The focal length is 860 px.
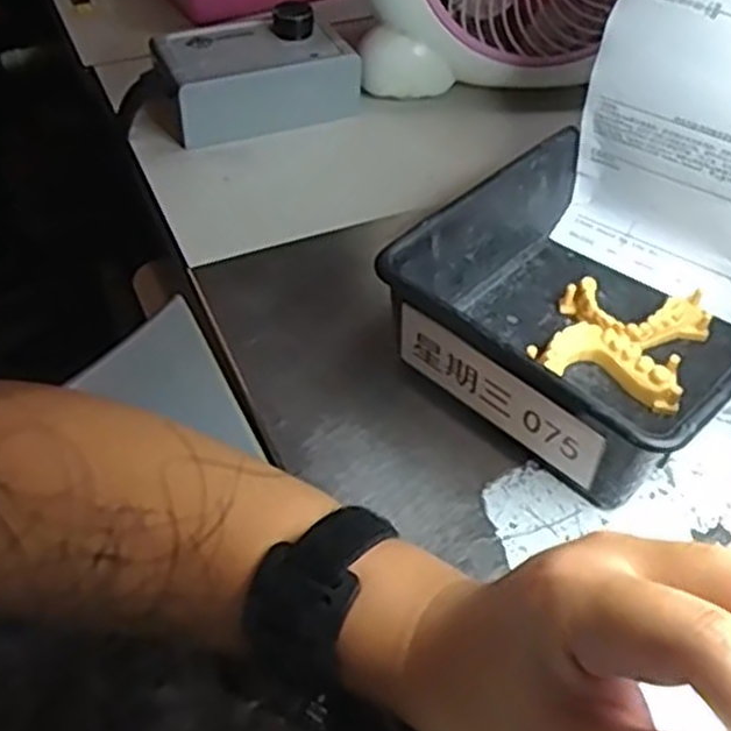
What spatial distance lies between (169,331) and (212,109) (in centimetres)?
18.5

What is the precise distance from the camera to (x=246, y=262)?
19.84 inches

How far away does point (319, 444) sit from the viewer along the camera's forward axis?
411 millimetres

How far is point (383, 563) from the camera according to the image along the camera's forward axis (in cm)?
30.7

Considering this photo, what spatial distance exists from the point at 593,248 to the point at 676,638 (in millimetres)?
336

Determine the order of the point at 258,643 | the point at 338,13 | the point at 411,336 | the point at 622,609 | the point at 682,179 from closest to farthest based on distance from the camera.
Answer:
1. the point at 622,609
2. the point at 258,643
3. the point at 411,336
4. the point at 682,179
5. the point at 338,13

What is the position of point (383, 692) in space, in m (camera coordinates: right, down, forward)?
(0.006, 0.107, 0.290)

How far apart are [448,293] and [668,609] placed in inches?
10.58

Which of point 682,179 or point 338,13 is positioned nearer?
point 682,179

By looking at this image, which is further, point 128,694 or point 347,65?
point 347,65

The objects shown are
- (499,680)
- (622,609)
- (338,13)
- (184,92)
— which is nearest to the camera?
(622,609)

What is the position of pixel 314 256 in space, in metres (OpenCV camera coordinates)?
(-0.030, -0.065, 0.505)

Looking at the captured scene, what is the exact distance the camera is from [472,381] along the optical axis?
408mm

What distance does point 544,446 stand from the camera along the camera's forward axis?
0.393 metres

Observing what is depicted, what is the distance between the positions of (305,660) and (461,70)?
0.468 meters

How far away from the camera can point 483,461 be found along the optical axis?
409 millimetres

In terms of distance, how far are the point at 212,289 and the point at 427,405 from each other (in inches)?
5.66

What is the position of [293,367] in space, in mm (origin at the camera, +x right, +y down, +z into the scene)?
(-37, 1, 447)

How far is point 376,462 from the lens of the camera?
0.407 meters

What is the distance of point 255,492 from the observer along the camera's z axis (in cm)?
33.8

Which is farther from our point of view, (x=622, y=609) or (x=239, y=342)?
(x=239, y=342)

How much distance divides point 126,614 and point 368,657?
8.3 centimetres

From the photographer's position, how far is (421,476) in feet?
1.325
